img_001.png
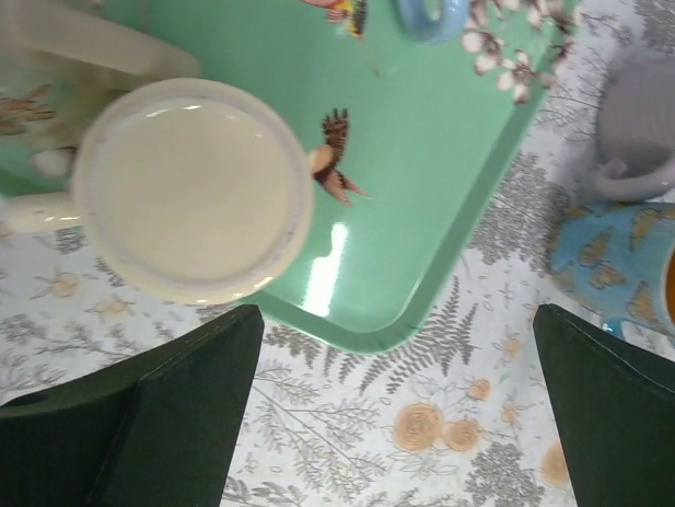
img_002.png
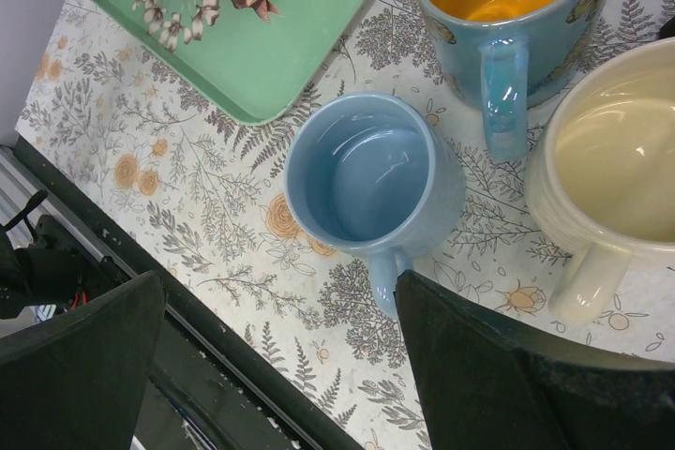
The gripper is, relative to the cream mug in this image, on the left.
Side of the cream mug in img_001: left.
